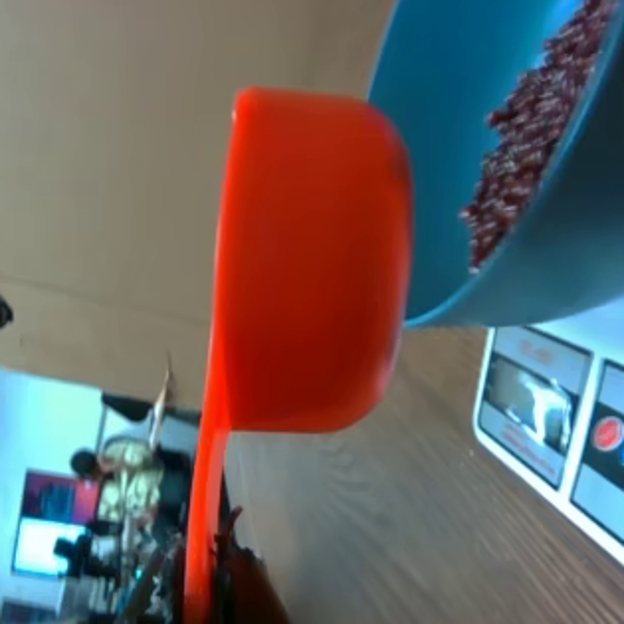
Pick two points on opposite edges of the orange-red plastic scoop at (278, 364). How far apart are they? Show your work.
Actual span ≈ 2.8 cm
Endpoints: (211, 358), (388, 376)
Apparent span = √((388 − 211)² + (376 − 358)²) = 178 px
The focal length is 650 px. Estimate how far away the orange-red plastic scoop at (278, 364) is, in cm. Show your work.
Distance from the camera = focal length × actual span ÷ apparent span = 650 × 2.8 ÷ 178 = 10.2 cm
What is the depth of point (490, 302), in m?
0.172
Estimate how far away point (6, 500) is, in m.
4.036
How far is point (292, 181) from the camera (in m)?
0.096
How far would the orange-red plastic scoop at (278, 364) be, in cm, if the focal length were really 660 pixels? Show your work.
Distance from the camera = focal length × actual span ÷ apparent span = 660 × 2.8 ÷ 178 = 10.4 cm
